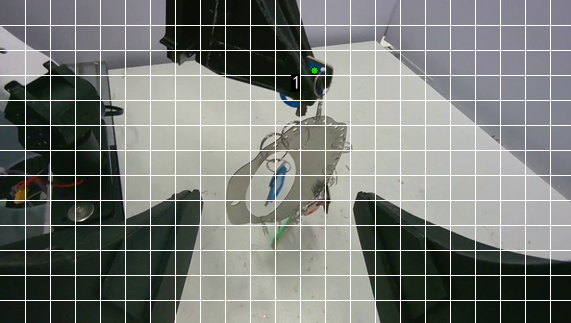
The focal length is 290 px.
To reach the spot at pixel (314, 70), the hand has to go right.
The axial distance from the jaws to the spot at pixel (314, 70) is 3.6 inches.
